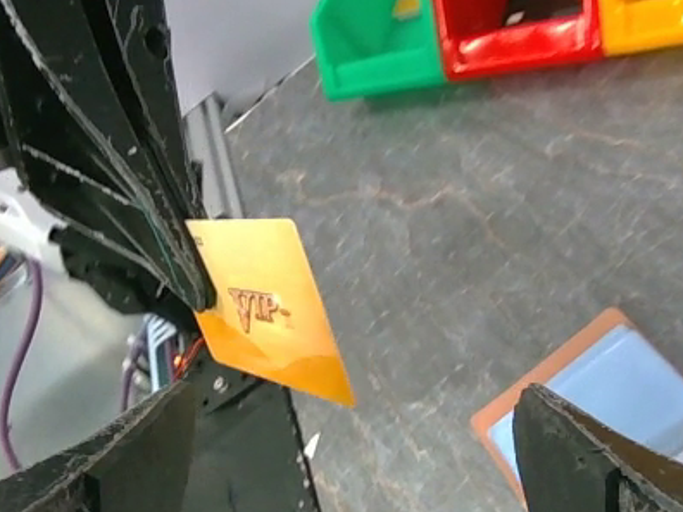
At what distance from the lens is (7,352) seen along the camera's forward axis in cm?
75.1

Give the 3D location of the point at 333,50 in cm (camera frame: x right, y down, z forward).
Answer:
(-0.6, -17.1, 58.6)

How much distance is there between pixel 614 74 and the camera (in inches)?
18.28

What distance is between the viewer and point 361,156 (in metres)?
0.576

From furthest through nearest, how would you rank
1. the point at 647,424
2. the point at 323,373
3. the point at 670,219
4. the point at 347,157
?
1. the point at 347,157
2. the point at 670,219
3. the point at 647,424
4. the point at 323,373

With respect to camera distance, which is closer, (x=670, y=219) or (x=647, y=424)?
(x=647, y=424)

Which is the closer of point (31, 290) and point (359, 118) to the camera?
point (359, 118)

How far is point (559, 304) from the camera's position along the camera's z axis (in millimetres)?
396

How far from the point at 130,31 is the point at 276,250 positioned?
0.082m

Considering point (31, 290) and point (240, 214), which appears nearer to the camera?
point (240, 214)

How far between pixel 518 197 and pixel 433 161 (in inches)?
3.47

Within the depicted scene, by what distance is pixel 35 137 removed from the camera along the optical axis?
22.3 centimetres

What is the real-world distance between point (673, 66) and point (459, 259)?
184 mm

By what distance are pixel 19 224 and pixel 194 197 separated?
0.299 metres

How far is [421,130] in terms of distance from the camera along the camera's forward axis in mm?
550

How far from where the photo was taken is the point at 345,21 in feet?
1.958

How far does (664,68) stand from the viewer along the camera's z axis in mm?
442

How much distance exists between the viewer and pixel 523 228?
0.440 meters

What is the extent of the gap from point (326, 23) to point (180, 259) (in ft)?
1.375

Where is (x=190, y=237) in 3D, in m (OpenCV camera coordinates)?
(-0.046, -0.006, 0.211)

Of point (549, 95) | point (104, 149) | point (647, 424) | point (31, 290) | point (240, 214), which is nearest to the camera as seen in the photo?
point (104, 149)

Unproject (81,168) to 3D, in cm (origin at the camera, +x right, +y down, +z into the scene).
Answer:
(-8.3, -2.8, 22.2)

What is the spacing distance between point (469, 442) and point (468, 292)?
102mm
